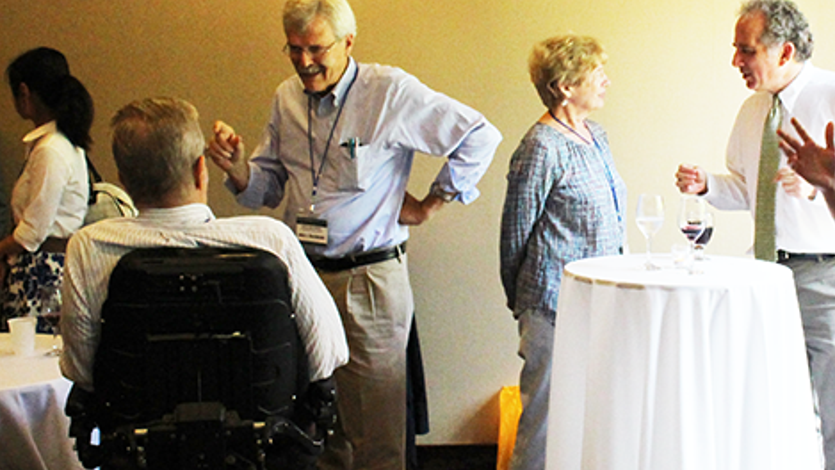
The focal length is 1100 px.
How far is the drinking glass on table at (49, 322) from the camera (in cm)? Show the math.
Opposite edges: (49, 285), (49, 353)
Actual size ≈ 24.1 cm
Size in the image = 353 − 285 = 68 px
Depth = focal length × actual size / size in the image = 1100 × 24.1 / 68 = 389.9 cm
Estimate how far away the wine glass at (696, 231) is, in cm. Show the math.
Opposite edges: (688, 195), (692, 272)
Actual size ≈ 21.7 cm
Size in the image = √((692 − 688)² + (272 − 195)²) = 77 px
Depth = focal length × actual size / size in the image = 1100 × 21.7 / 77 = 310.0 cm
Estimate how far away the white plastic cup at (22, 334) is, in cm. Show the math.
Opposite edges: (21, 317), (21, 356)
Actual size ≈ 12.2 cm
Size in the image = 356 − 317 = 39 px
Depth = focal length × actual size / size in the image = 1100 × 12.2 / 39 = 344.1 cm
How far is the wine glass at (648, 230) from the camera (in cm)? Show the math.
Opposite edges: (649, 194), (649, 268)
Actual size ≈ 22.3 cm
Size in the image = 268 − 194 = 74 px
Depth = focal length × actual size / size in the image = 1100 × 22.3 / 74 = 331.5 cm
